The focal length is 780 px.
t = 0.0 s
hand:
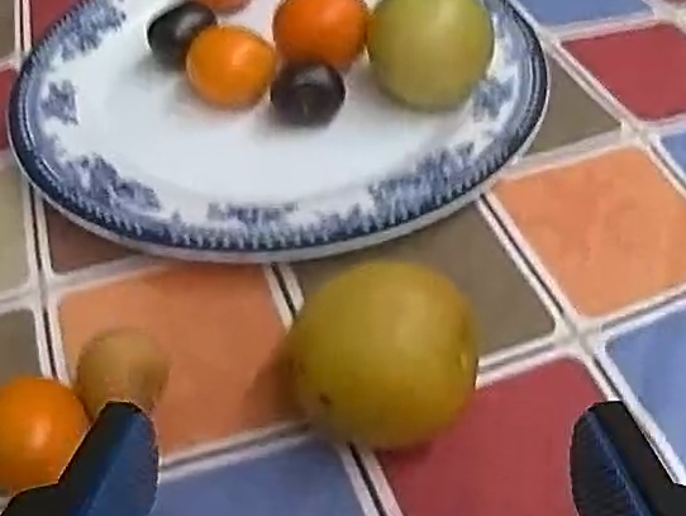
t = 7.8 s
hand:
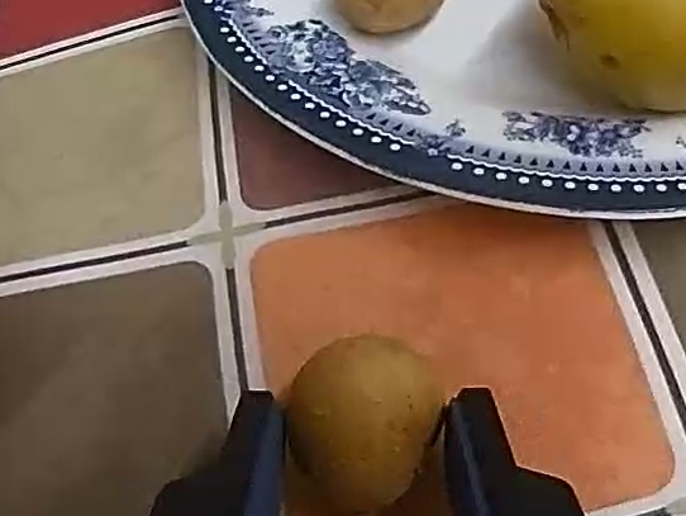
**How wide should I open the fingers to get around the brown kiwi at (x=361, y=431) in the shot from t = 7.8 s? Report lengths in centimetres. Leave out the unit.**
2.5

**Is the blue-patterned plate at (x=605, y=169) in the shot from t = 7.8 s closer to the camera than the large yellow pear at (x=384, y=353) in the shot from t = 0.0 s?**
yes

